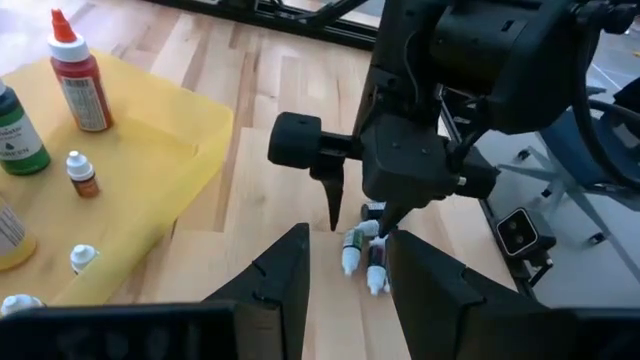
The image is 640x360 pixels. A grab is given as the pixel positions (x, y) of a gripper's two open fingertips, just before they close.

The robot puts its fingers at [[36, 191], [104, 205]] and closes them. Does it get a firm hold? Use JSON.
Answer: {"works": false, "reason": "misses"}

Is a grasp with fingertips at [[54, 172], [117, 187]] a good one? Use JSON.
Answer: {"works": true}

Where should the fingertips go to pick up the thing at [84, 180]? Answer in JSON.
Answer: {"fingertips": [[66, 175], [105, 186]]}

